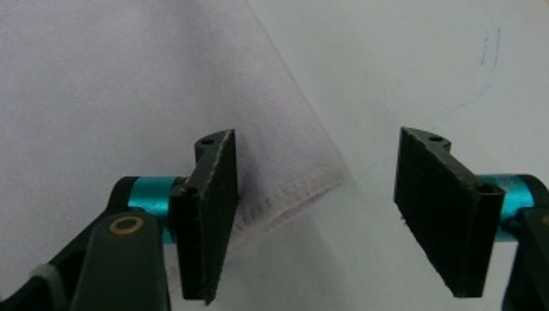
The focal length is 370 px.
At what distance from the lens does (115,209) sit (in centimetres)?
7.7

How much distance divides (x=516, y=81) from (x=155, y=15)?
0.15 meters

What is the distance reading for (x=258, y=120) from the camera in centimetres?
11.8

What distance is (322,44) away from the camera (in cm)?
14.5

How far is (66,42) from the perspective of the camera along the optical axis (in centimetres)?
13.3

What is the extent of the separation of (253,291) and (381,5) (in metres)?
0.12

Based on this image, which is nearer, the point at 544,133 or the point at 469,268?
the point at 469,268

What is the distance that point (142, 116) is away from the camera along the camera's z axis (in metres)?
0.13

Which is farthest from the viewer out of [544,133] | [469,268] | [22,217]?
[544,133]

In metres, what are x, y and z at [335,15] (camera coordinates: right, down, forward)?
(0.025, -0.058, 0.149)

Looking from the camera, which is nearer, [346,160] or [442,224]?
[442,224]

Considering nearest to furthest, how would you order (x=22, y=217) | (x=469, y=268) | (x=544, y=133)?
(x=469, y=268) < (x=22, y=217) < (x=544, y=133)

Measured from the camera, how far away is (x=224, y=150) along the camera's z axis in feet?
0.30

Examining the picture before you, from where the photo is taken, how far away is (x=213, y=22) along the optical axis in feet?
0.47

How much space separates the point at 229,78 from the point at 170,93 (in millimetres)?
22

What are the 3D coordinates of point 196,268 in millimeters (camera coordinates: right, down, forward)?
(-15, 22, 73)

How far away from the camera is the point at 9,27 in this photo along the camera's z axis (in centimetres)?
13.1

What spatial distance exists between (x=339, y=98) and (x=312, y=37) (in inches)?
1.08

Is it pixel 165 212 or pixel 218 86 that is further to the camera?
pixel 218 86

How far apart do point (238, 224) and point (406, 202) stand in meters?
0.05

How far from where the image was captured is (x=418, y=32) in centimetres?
15.1

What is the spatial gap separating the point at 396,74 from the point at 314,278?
8.5 cm

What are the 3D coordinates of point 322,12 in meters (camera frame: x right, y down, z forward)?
(0.020, -0.059, 0.148)
